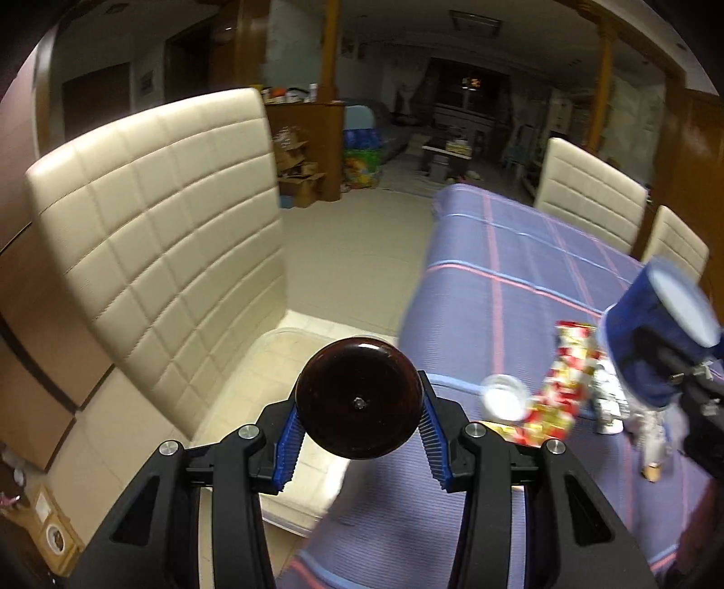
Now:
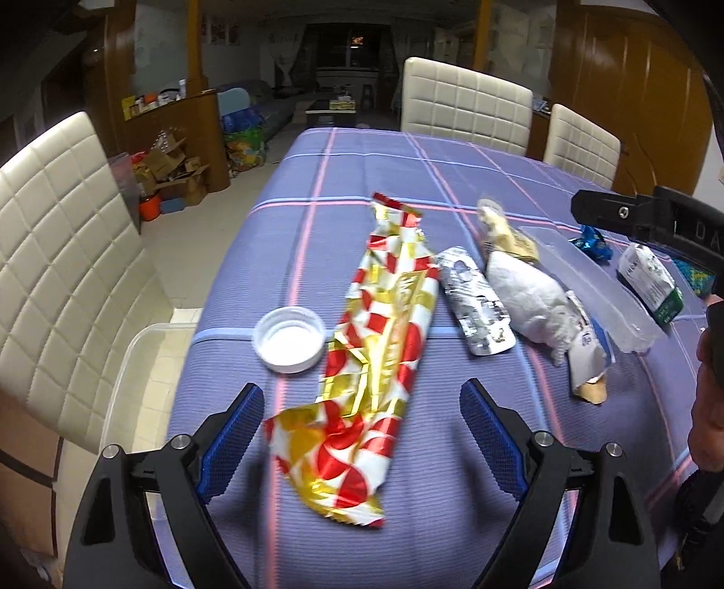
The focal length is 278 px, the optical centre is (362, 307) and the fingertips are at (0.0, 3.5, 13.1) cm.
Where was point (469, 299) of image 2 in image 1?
[603, 394]
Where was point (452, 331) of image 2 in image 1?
[588, 414]
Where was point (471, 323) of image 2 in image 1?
[601, 411]
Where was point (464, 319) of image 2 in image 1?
[598, 407]
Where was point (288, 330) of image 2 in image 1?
[503, 393]
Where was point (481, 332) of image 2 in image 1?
[605, 418]
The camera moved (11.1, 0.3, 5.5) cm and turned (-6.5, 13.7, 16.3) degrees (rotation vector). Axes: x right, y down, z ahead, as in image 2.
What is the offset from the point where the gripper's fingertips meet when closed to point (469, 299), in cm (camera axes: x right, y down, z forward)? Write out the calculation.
Match in image 1: (603, 394)
Lens distortion: too large to triangulate
Depth by eye ≈ 16.3 cm
Right of the camera ≈ 6.6 cm
Down from the camera ≈ -0.5 cm
Offset = (right, down, depth) - fingertips = (6.6, -0.5, 16.3) - (0.0, 3.5, 13.1) = (6.6, -4.0, 3.2) cm
Between the fingers? no
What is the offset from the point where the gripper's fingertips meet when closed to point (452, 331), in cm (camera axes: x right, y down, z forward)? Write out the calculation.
Match in image 1: (588, 414)
Lens distortion: too large to triangulate
Depth by eye ≈ 17.0 cm
Right of the camera ≈ 5.7 cm
Down from the camera ≈ 1.5 cm
Offset = (right, down, depth) - fingertips = (5.7, 1.5, 17.0) - (0.0, 3.5, 13.1) = (5.7, -2.0, 3.9) cm
Between the fingers? no
